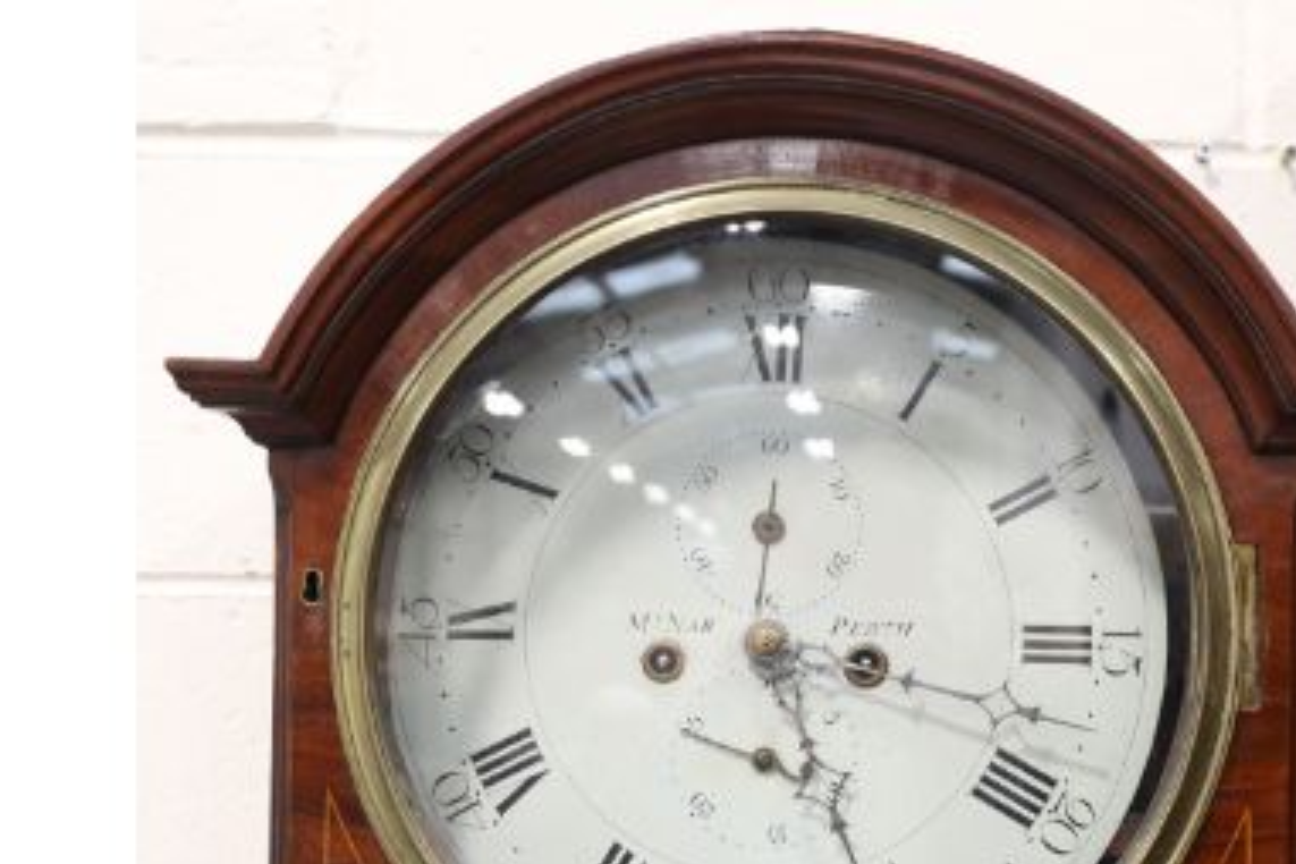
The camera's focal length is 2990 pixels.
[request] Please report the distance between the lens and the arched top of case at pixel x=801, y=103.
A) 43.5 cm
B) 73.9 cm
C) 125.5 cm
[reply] C)
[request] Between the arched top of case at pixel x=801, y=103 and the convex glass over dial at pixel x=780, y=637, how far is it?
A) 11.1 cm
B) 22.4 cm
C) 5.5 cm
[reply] B)
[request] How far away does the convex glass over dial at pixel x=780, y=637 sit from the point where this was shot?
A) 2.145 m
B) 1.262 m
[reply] B)
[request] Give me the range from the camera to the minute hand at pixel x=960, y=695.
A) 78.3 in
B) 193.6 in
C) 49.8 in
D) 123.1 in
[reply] C)
